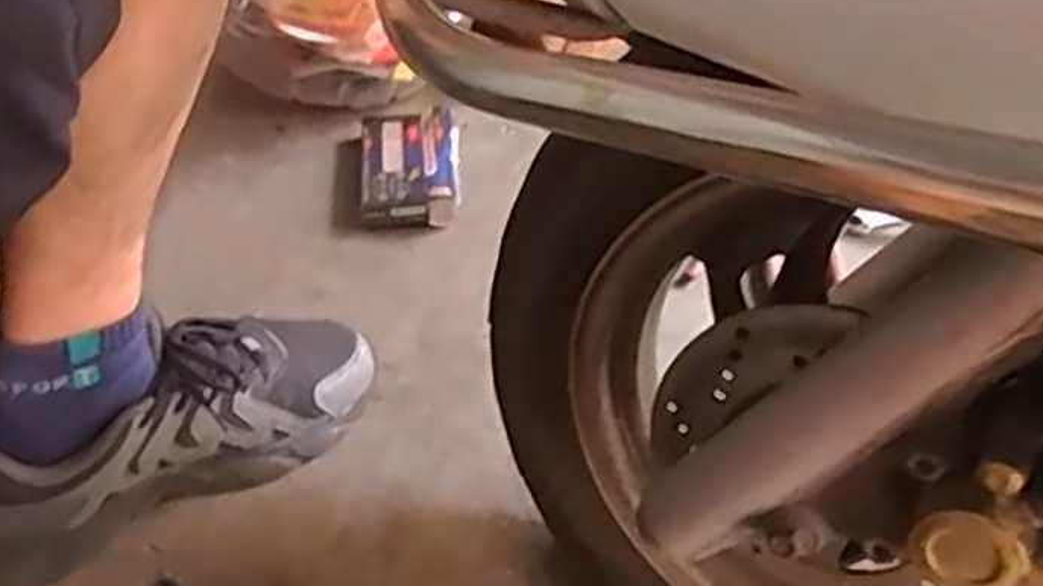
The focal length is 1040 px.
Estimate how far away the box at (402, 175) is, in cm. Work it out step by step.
Edge pixels: (434, 106), (434, 228)
Real size ≈ 9.7 cm
Apparent size = 228 − 106 = 122 px
Distance from the camera = focal length × real size ÷ apparent size = 1040 × 9.7 ÷ 122 = 82.7 cm
